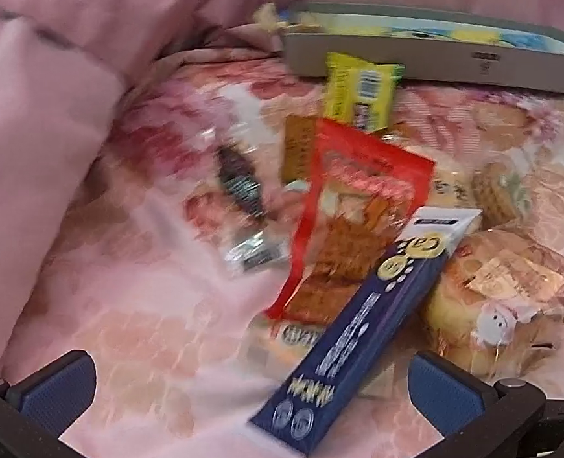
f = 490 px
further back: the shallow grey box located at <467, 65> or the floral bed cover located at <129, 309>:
shallow grey box
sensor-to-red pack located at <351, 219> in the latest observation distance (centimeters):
27.8
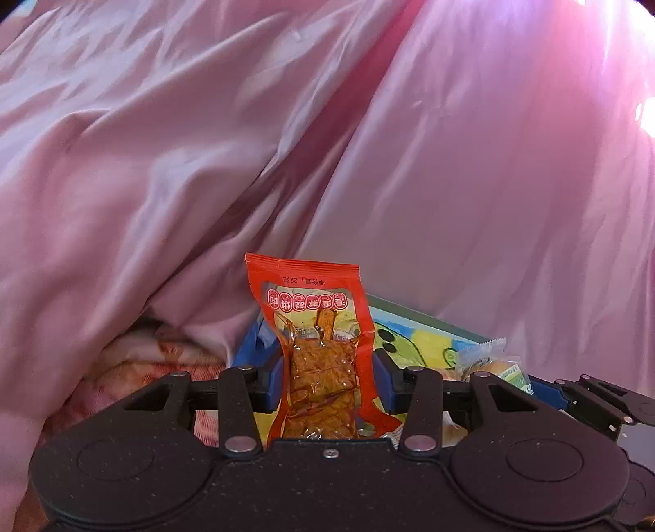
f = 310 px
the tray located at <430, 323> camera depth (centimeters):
41.7
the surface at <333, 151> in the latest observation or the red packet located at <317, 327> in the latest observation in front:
red packet located at <317, 327> in the latest observation
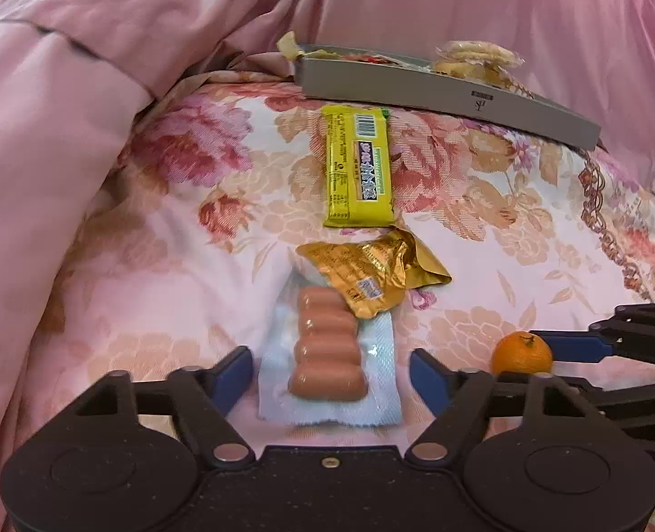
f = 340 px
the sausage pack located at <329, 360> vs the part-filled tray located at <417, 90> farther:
part-filled tray
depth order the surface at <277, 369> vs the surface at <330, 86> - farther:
surface at <330, 86>
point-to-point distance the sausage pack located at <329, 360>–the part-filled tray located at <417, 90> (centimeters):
24.2
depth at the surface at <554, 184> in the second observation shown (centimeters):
37.1
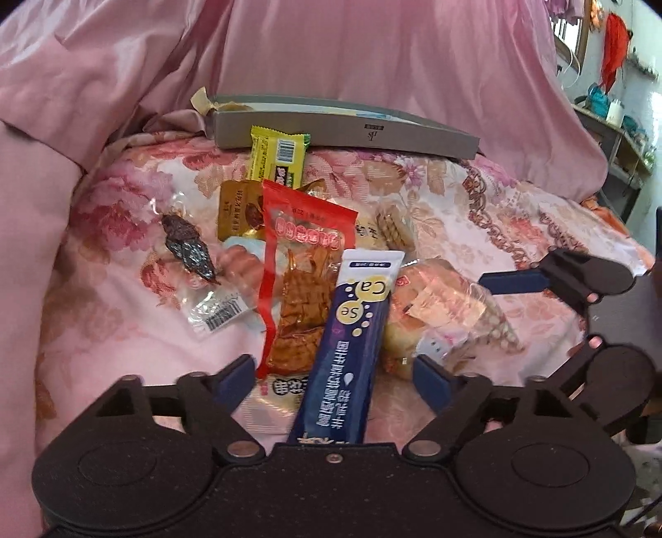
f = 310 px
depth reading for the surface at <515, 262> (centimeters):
33.7
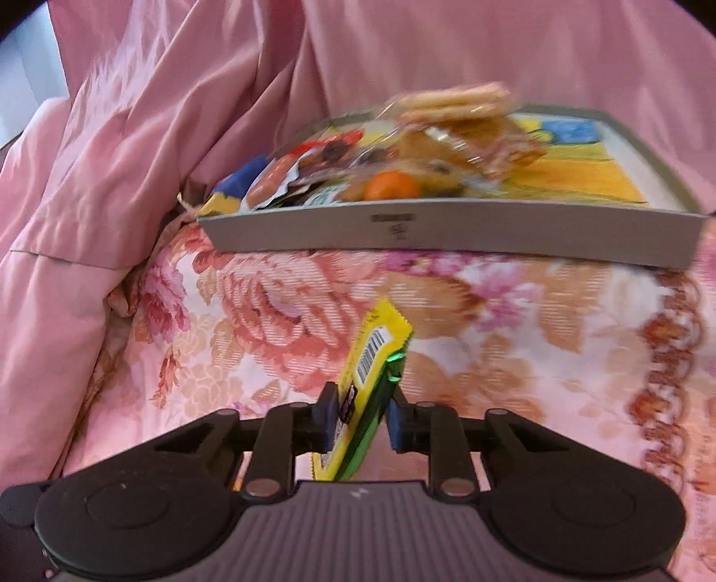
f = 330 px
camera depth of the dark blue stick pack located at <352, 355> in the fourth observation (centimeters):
16.6
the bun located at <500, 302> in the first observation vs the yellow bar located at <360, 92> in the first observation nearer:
bun
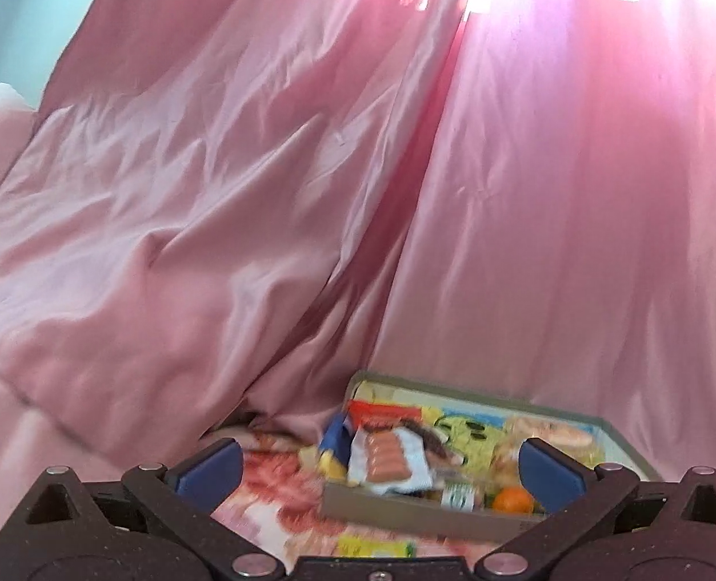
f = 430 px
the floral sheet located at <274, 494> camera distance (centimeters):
30.6
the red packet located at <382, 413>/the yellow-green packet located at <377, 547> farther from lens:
red packet
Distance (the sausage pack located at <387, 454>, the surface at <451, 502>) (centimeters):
6.6
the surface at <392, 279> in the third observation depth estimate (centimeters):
19.7
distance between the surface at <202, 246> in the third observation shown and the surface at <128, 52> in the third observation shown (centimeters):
16.5
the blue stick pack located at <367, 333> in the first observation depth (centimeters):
22.0
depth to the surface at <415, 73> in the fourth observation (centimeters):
54.1
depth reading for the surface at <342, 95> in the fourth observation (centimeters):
50.1
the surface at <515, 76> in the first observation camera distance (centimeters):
36.1
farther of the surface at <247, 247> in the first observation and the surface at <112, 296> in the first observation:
surface at <247, 247> in the first observation
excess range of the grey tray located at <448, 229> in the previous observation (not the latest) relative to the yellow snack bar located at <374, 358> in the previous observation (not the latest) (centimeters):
5.6
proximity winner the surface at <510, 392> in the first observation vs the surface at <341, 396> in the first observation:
surface at <510, 392> in the first observation
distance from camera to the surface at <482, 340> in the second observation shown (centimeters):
42.9
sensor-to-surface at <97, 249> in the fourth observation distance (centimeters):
20.9
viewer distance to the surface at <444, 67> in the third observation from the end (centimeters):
54.6
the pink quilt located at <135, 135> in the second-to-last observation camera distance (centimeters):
28.6
